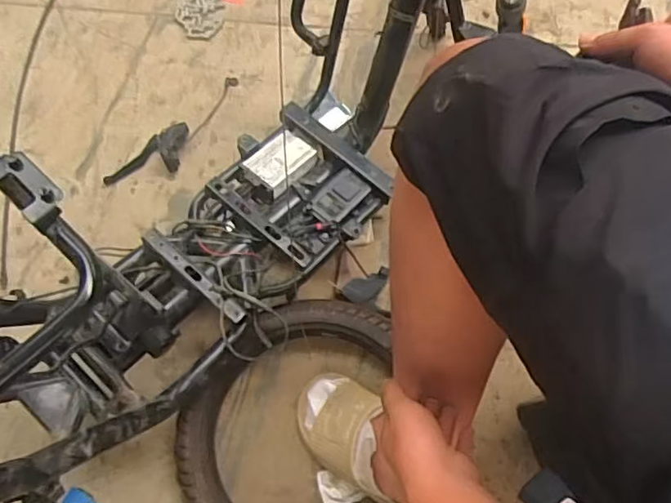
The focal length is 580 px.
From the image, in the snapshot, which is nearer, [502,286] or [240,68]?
[502,286]

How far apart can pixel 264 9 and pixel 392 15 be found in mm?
463

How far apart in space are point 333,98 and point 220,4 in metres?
0.32

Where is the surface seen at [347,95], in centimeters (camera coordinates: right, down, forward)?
(2.2, -27.7, 103.6)

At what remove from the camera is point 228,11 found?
112.9 cm

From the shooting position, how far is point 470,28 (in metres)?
0.71

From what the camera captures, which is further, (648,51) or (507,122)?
(648,51)

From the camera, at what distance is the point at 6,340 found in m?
0.72

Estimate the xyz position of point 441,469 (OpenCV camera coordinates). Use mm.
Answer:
(81, 166, 443)

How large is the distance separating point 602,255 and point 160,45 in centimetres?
99.9

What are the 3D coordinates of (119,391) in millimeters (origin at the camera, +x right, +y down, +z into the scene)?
(-264, 171, 712)

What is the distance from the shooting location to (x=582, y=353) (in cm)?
32.5

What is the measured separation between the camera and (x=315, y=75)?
104.9cm

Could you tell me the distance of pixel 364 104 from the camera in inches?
34.34

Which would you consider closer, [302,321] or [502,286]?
[502,286]

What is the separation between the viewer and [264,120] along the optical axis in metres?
1.04

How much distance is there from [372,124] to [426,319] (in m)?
0.45

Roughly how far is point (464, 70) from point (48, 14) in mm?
1021

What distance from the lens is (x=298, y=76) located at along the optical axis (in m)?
1.10

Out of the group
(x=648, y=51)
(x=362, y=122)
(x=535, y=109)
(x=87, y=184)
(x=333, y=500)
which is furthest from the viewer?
(x=87, y=184)

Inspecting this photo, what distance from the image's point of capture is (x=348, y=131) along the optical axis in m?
0.93

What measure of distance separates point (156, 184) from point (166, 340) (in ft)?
1.16

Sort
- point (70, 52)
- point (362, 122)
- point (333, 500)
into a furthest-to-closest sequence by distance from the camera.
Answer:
point (70, 52), point (362, 122), point (333, 500)
